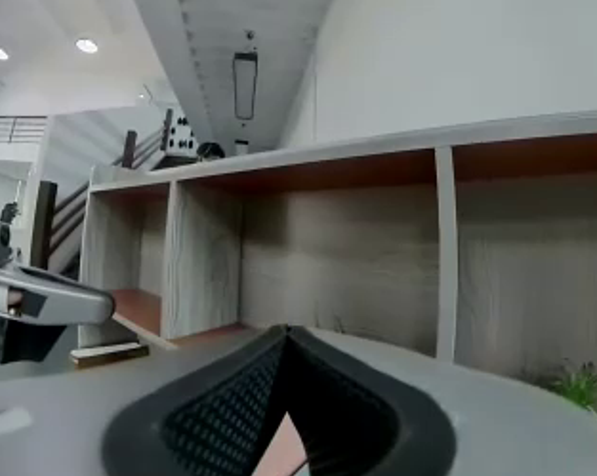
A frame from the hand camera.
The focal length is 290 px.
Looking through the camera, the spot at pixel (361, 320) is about 35 centimeters away.
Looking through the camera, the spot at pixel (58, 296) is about 17 centimeters away.
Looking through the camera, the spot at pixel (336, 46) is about 140 centimeters away.
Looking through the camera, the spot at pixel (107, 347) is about 53 centimeters away.
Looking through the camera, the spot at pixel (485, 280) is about 28 centimeters away.
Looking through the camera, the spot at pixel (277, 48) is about 216 centimeters away.
